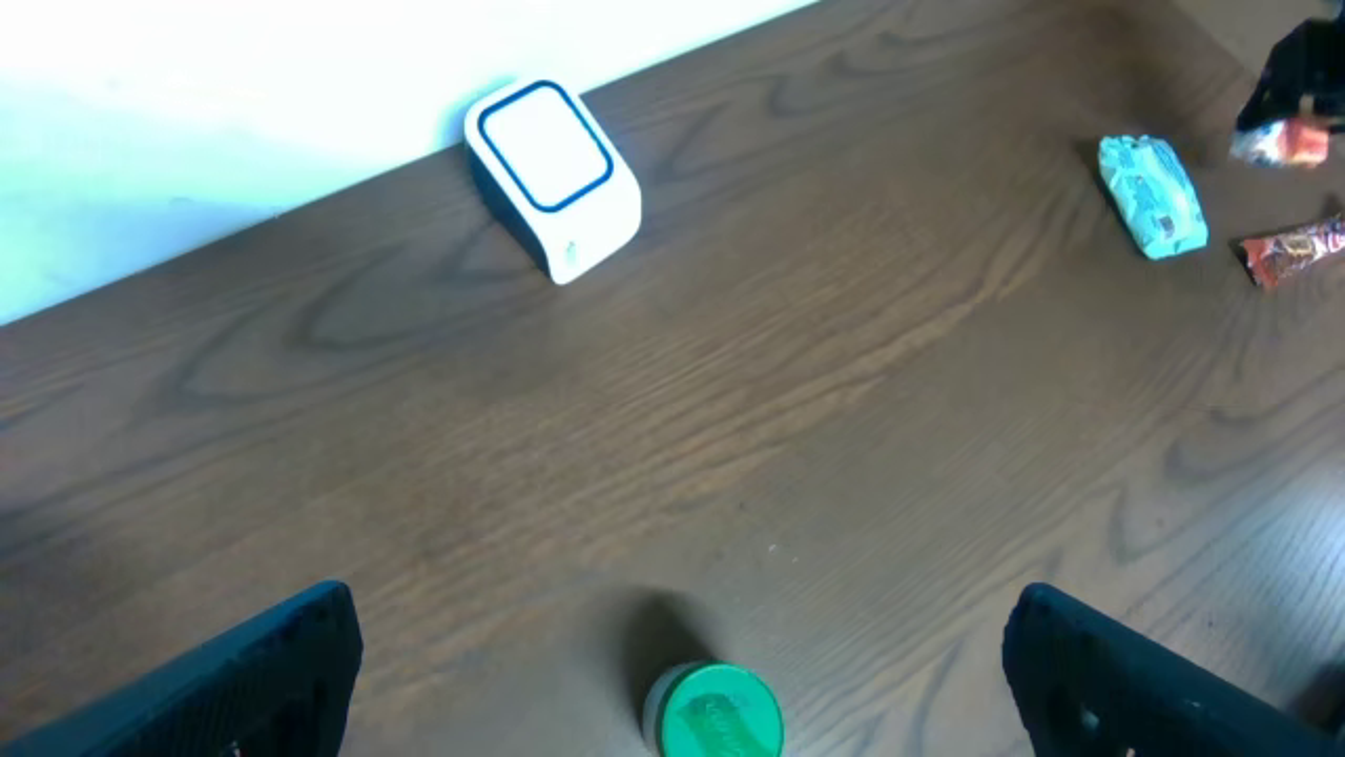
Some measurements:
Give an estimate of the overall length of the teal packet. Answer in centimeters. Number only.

12.2

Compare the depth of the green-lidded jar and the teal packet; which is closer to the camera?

green-lidded jar

